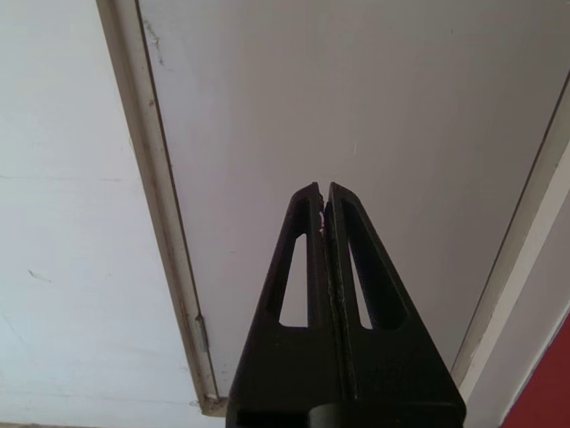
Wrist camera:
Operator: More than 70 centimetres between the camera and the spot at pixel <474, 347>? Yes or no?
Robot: yes
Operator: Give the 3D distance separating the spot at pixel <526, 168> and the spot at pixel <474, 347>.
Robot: roughly 39.9 centimetres
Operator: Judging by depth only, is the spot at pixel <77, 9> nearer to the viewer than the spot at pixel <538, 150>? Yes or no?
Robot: yes
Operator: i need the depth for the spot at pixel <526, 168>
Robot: roughly 59.2 centimetres
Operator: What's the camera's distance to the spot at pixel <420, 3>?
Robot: roughly 47.5 centimetres
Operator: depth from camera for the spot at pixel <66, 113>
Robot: roughly 54.8 centimetres
